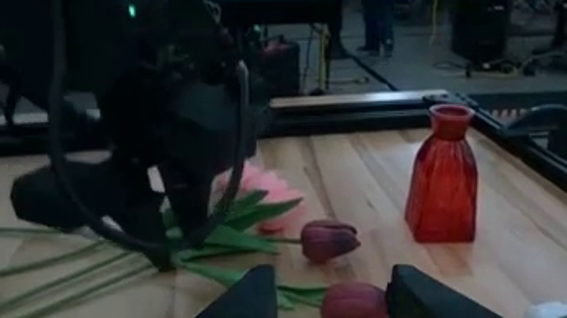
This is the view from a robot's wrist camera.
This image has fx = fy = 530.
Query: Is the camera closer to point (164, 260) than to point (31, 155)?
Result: yes
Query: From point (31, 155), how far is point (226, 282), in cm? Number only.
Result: 37.7
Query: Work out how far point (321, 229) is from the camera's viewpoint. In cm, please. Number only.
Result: 41.4
